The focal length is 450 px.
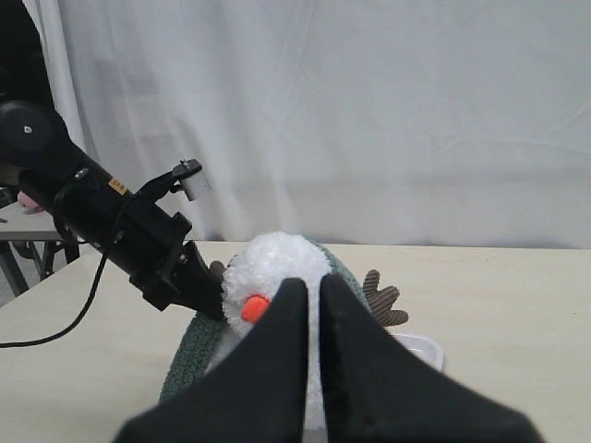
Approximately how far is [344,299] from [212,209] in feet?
2.57

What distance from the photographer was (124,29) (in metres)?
0.77

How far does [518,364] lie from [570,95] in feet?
1.17

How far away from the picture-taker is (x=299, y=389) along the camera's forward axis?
0.07m

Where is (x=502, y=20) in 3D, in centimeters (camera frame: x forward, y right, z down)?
(60.0, 27.2, -23.8)

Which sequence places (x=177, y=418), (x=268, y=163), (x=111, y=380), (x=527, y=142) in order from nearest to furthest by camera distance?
1. (x=177, y=418)
2. (x=111, y=380)
3. (x=527, y=142)
4. (x=268, y=163)

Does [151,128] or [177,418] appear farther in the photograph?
[151,128]

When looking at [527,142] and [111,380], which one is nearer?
[111,380]

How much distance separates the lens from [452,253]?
712mm

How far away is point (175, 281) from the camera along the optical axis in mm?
386

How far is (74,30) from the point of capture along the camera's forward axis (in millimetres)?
801

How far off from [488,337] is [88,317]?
1.860 ft

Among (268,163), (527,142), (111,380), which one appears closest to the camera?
(111,380)

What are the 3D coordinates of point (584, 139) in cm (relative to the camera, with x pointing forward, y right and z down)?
(61.8, 38.9, -8.5)

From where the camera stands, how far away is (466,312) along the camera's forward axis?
0.57 m

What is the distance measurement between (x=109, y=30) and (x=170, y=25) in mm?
116

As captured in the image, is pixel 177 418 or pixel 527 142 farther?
pixel 527 142

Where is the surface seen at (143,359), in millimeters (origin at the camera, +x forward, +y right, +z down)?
(585, -193, 200)

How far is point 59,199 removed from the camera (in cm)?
35.5

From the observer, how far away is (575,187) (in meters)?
0.65

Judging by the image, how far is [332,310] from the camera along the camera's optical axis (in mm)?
94

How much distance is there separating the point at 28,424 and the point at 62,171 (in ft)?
1.09

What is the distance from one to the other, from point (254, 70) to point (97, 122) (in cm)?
33.6
